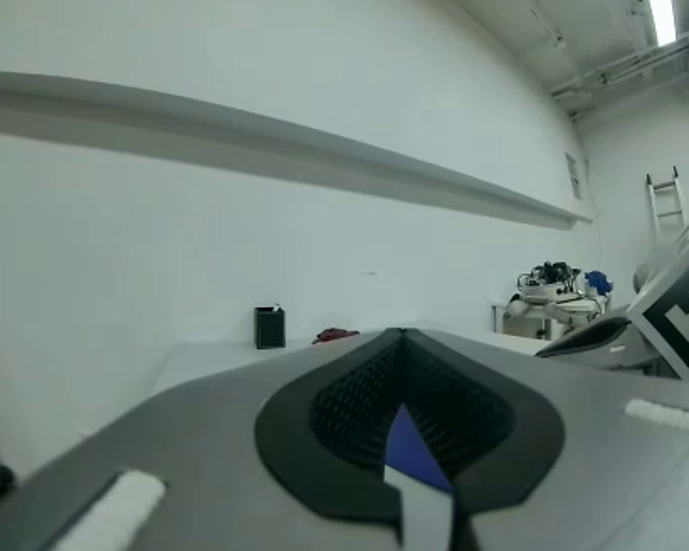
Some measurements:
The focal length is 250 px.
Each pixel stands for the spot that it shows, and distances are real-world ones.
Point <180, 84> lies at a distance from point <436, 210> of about 995 millimetres.
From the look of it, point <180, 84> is 464 millimetres from the camera.
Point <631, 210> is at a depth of 1542 millimetres.
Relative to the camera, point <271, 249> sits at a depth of 748 millimetres.
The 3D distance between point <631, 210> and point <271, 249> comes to 3223 millimetres.
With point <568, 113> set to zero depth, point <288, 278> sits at -968 millimetres.
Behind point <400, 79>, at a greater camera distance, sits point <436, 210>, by 272 millimetres.
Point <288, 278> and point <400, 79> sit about 817 millimetres from each other.
